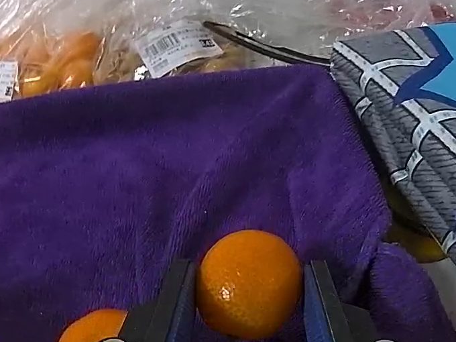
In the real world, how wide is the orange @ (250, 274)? Approx. 0.029 meters.
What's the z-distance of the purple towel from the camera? Approx. 0.205 meters.
